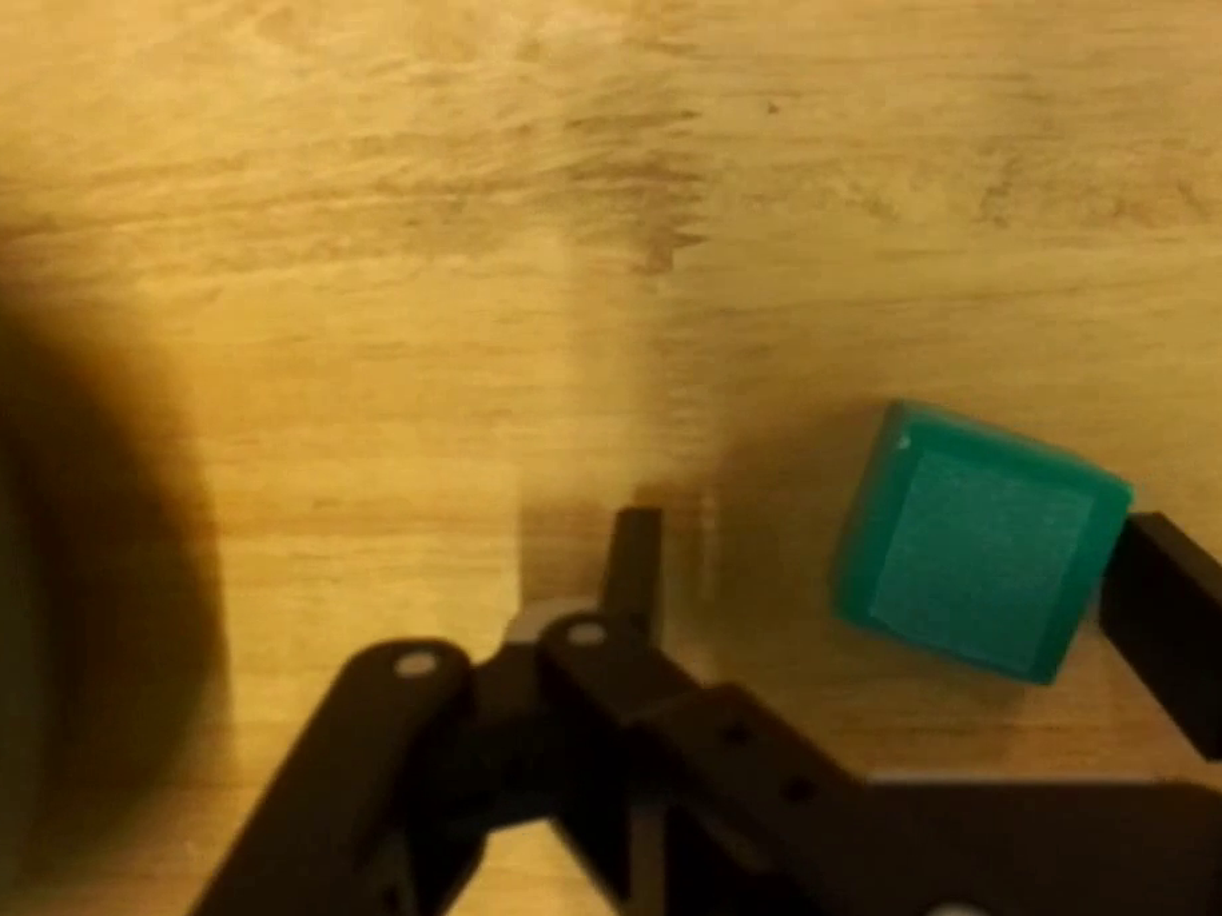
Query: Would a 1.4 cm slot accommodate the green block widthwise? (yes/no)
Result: no
